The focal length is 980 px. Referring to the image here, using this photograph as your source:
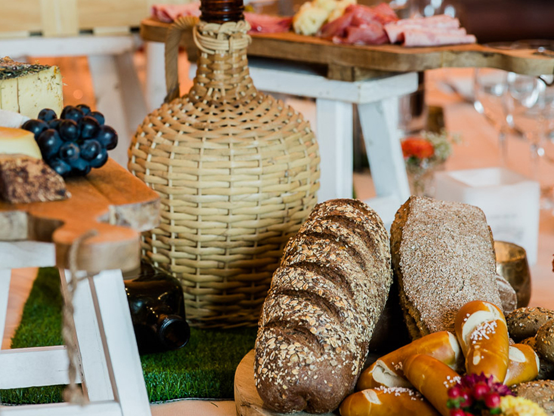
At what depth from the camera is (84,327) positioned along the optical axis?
103 cm

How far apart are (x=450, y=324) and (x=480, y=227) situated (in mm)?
185

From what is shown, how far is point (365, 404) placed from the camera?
99cm

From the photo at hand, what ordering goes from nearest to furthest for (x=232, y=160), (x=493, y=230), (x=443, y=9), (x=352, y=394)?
(x=352, y=394)
(x=232, y=160)
(x=493, y=230)
(x=443, y=9)

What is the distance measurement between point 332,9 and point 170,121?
1.59 ft

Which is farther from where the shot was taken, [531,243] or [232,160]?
[531,243]

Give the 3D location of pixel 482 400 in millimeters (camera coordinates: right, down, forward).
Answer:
(168, 157, 811)

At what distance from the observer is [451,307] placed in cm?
114

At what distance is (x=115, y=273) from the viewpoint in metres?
0.95

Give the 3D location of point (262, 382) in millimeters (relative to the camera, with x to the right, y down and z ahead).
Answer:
(-15, 179, 1000)

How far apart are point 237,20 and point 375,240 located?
1.21 feet

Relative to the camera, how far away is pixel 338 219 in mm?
1199

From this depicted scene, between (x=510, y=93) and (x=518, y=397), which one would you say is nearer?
(x=518, y=397)

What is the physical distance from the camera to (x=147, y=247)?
136 cm

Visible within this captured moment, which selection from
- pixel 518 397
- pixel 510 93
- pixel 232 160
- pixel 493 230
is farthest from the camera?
pixel 510 93

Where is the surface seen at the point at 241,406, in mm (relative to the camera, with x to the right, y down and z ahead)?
(-38, 214, 1051)

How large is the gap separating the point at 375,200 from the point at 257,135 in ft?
1.22

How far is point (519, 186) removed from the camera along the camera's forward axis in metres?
1.53

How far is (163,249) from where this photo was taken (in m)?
1.35

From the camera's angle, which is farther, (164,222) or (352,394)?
(164,222)

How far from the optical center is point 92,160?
90 centimetres

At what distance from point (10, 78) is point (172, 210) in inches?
14.9

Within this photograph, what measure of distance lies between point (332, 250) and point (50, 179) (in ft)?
1.34
